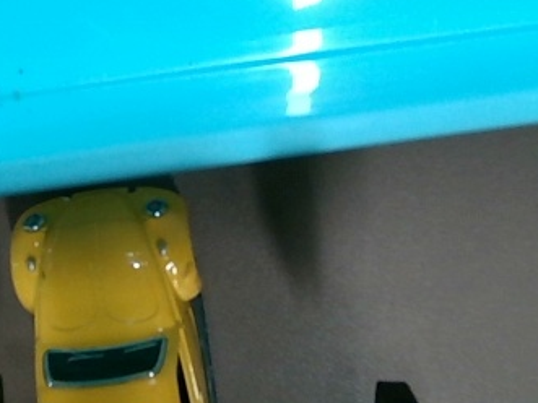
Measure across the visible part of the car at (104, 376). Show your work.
Physical span ~ 4.8 cm
Edges: (38, 389), (209, 357)
Apparent span = sqrt((209 - 38)**2 + (389 - 357)**2) = 174 px
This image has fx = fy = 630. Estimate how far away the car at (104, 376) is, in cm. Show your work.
Distance = focal length * physical span / apparent span = 630 * 4.8 / 174 = 17.4 cm
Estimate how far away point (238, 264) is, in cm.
18.2
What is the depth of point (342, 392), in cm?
19.0
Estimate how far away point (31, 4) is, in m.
0.17
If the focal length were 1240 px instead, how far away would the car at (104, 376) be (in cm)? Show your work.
Distance = focal length * physical span / apparent span = 1240 * 4.8 / 174 = 34.2 cm
